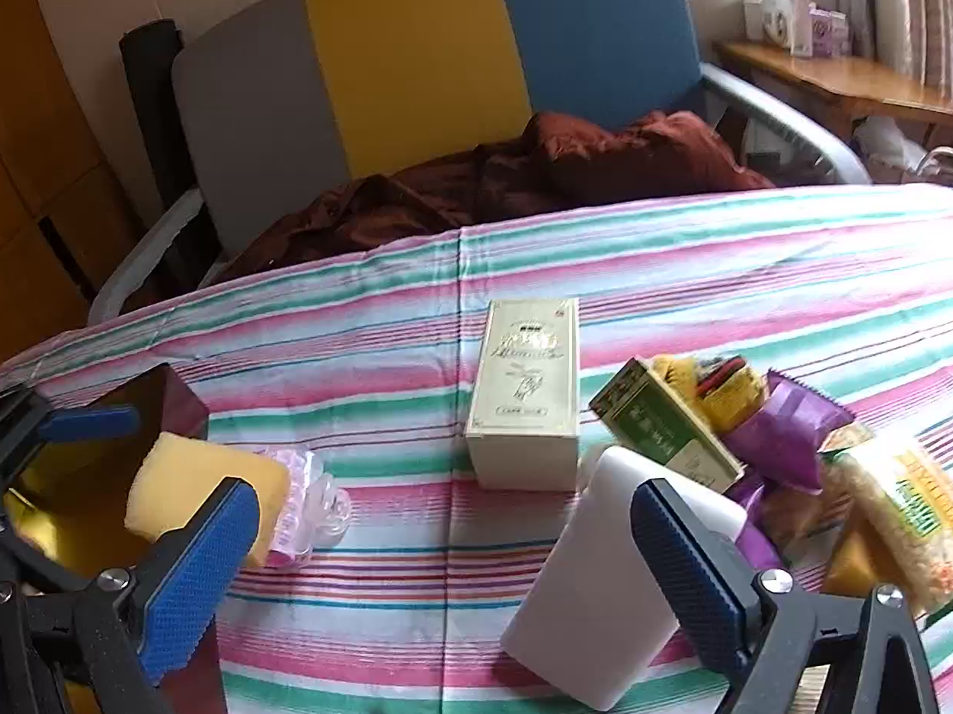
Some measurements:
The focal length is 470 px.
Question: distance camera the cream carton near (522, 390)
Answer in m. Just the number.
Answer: 0.221

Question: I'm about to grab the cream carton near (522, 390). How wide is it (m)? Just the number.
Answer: 0.051

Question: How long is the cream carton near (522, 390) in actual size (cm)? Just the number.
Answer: 10.6

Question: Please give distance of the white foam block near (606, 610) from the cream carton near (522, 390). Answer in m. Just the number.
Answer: 0.111

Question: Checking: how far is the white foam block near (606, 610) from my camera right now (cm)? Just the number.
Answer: 14.0

